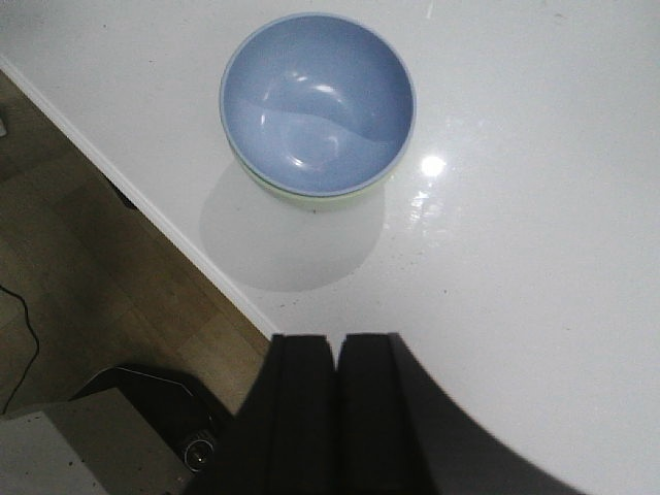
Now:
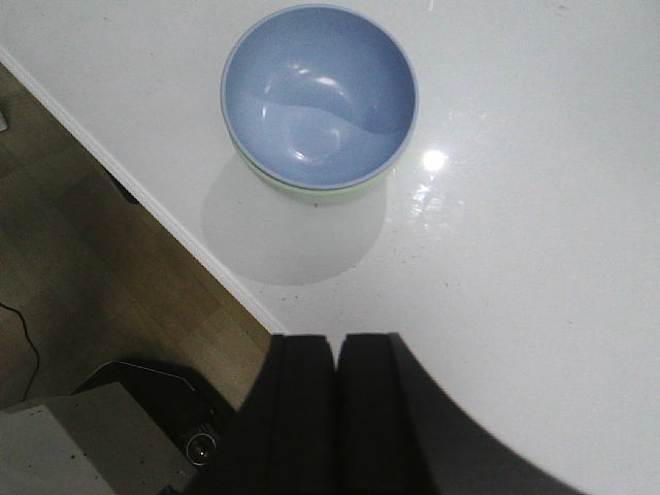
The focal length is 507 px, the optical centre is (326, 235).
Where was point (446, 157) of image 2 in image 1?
[444, 163]
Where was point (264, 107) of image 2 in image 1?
[263, 114]
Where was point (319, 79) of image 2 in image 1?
[317, 87]
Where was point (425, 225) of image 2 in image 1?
[423, 231]
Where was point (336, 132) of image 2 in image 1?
[335, 139]
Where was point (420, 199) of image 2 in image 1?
[418, 206]
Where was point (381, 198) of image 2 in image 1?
[379, 205]
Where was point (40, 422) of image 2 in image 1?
[38, 428]
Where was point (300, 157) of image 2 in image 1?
[299, 164]
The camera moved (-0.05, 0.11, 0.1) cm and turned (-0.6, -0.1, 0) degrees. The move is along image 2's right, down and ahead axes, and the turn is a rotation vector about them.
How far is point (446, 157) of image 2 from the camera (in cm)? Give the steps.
Match in image 1: (444, 163)
Lens distortion: small
Corrected for the turn = (444, 163) rotated by (0.6, 0.1, 0) degrees = (445, 158)
Parallax in x = 445 - 446 = -1 px, too small to triangulate
Depth ≈ 41.6 cm
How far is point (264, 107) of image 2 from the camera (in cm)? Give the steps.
Match in image 1: (263, 114)
Lens distortion: small
Corrected for the turn = (263, 114) rotated by (0.6, 0.1, 0) degrees = (264, 108)
Parallax in y = 108 - 107 = 1 px, too small to triangulate
Depth ≈ 39.8 cm
